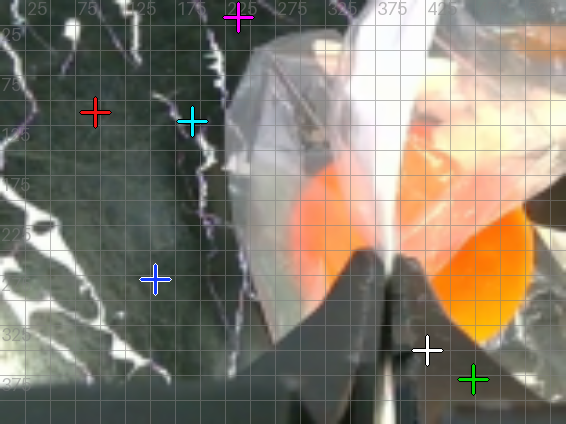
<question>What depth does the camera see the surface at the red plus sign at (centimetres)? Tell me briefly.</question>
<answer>Close to 25.2 centimeters.</answer>
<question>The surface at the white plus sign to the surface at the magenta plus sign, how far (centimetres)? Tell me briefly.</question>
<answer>approx 19.0 centimeters</answer>
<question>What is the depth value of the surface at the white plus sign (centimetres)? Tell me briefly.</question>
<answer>It's 9.7 centimeters away.</answer>
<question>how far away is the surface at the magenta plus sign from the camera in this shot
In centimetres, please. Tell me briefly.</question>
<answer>It's about 26.1 centimeters away.</answer>
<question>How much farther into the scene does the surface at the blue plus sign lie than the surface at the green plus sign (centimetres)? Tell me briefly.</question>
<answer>My estimate is 16.9 centimeters.</answer>
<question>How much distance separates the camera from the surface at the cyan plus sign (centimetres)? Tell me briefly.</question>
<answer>Estimated at 25.8 centimeters.</answer>
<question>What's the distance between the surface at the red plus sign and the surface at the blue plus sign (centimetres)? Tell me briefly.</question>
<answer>Around 5.9 centimeters, point to point.</answer>
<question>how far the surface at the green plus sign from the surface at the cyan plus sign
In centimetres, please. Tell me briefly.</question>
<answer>Roughly 18.7 centimeters.</answer>
